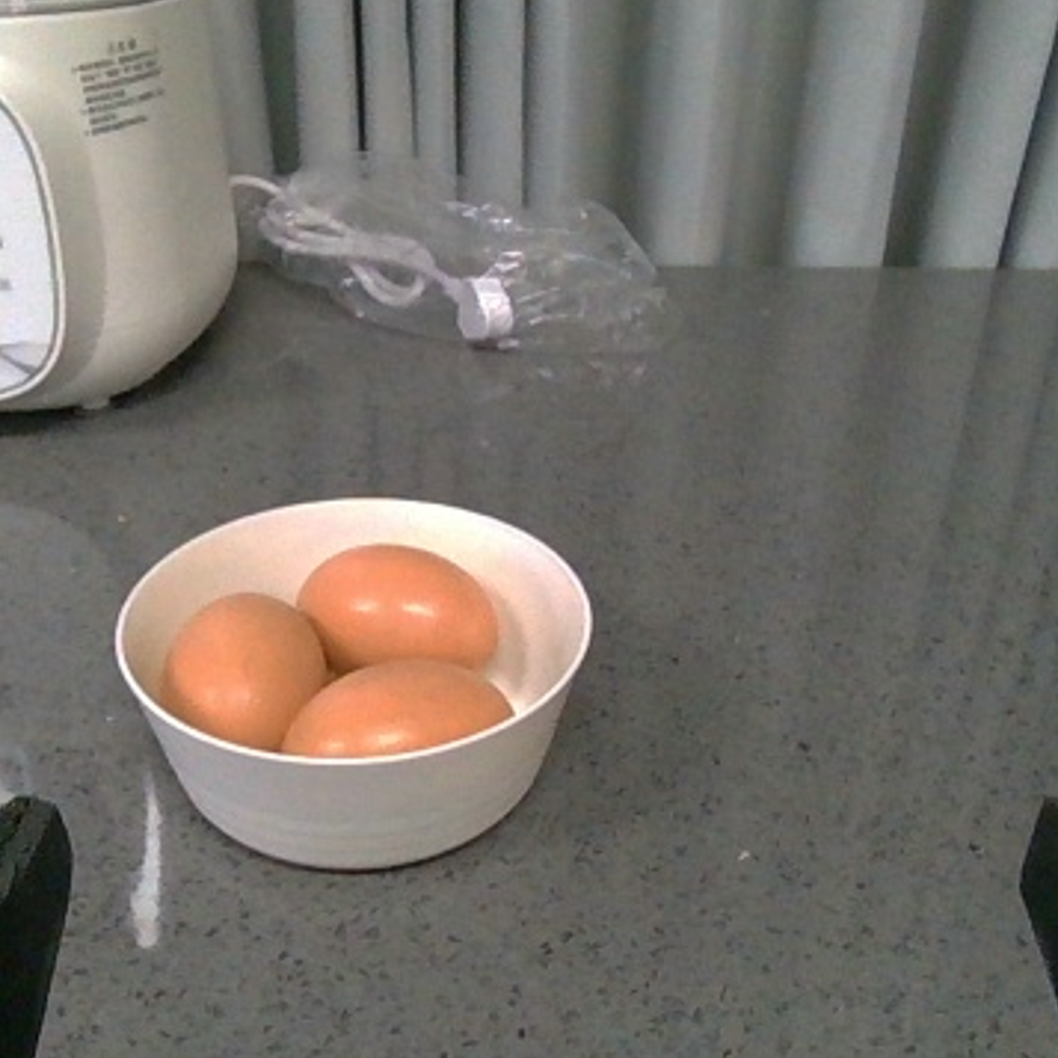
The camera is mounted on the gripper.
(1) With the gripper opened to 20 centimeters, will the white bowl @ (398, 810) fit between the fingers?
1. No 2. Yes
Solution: 2.
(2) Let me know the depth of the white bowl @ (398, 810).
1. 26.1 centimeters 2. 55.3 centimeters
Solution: 1.
